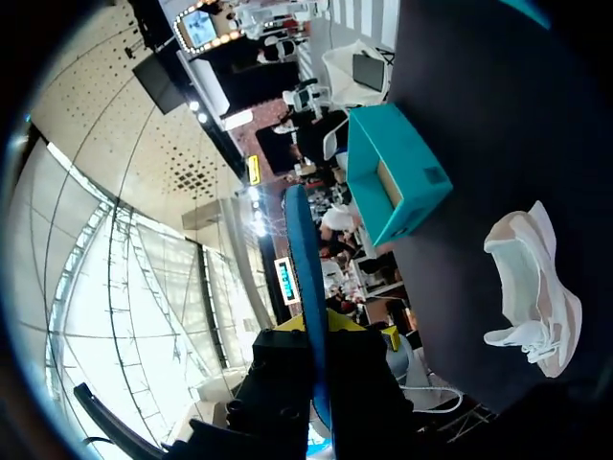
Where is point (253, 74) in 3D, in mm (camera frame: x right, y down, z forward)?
(-1869, -4489, 4042)

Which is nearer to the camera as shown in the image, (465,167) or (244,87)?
(465,167)

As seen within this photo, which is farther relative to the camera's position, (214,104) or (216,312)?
(216,312)

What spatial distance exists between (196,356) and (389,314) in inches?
196.16

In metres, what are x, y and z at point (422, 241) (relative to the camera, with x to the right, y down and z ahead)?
(0.333, 0.017, 0.599)

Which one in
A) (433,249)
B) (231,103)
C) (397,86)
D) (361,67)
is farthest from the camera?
(231,103)

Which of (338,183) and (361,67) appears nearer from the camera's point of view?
(361,67)

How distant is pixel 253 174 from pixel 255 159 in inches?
19.96

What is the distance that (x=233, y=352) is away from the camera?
5080mm

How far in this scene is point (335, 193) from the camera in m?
4.65

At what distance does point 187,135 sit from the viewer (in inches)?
165.78

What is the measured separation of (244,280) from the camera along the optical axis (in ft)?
20.80

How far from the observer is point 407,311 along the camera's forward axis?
1.87 meters

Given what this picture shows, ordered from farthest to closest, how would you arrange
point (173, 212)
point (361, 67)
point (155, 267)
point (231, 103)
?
point (173, 212)
point (231, 103)
point (155, 267)
point (361, 67)

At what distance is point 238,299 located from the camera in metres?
6.08

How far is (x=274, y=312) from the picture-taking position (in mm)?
6886

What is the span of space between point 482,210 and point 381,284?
2654 mm

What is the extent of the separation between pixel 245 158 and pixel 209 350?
239.35 inches

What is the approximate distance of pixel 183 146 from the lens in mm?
4319

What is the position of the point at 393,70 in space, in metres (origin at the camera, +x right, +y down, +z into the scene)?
(0.194, -0.443, 0.378)

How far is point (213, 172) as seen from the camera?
554.9 cm

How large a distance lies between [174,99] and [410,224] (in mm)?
5888

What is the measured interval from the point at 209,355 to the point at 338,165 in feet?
20.33
